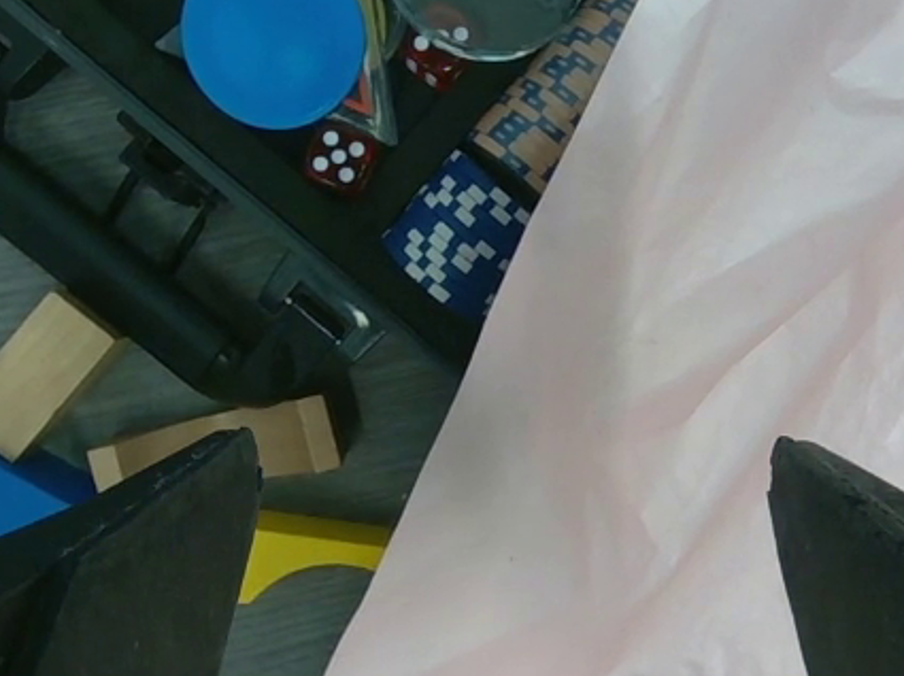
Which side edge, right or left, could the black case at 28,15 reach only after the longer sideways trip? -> right
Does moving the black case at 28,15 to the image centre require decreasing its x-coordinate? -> no
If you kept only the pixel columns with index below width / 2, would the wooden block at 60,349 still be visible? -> yes
